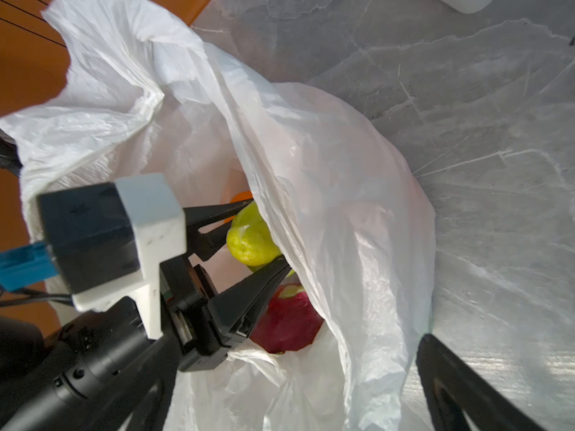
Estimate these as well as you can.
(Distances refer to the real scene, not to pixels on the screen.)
how far apart the point at column 277, row 120 and the point at column 501, row 365
Tell me briefly.
=> Roughly 265 millimetres.
What distance separates the point at column 276, row 255 from the camera? Tell me briefly.
=> Around 175 millimetres.
Give the depth of the point at column 449, row 368 relative to the camera. Answer in a sentence.
=> I'd estimate 74 millimetres.
From the camera, how far is the point at column 277, row 120? Answer in a sentence.
=> I'd estimate 130 millimetres.
